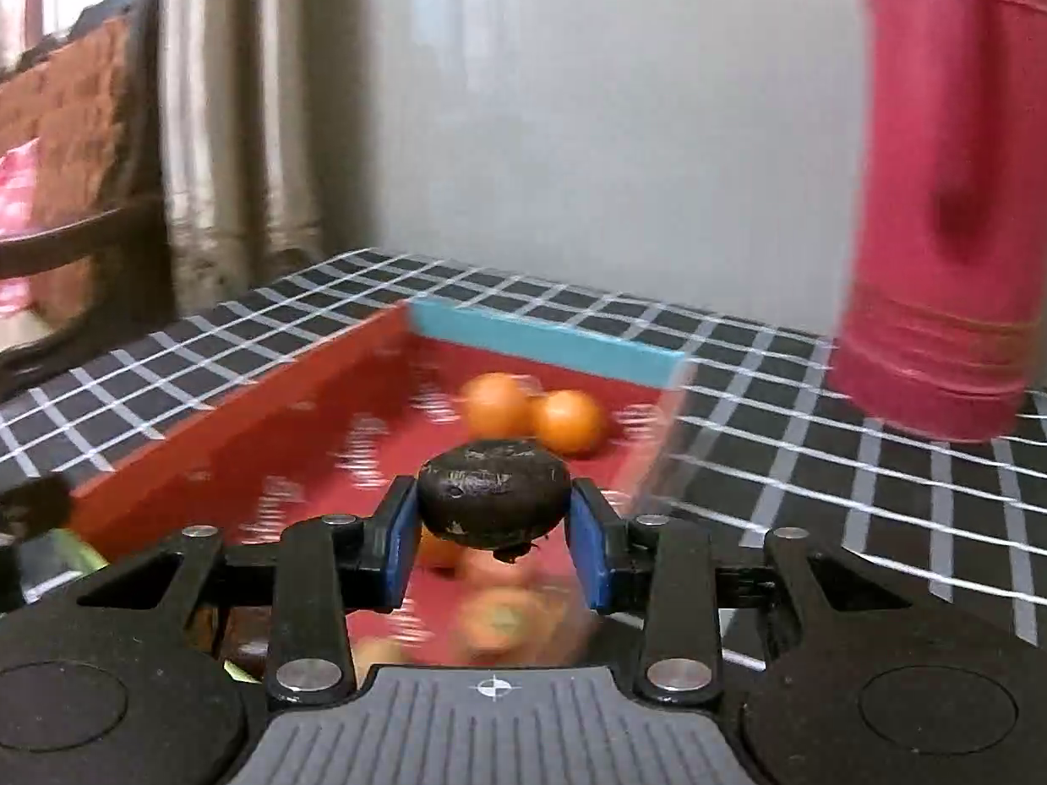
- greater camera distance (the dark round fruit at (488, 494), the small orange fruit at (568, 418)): the small orange fruit
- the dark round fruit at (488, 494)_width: 2.9 cm
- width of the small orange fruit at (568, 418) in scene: 3.6 cm
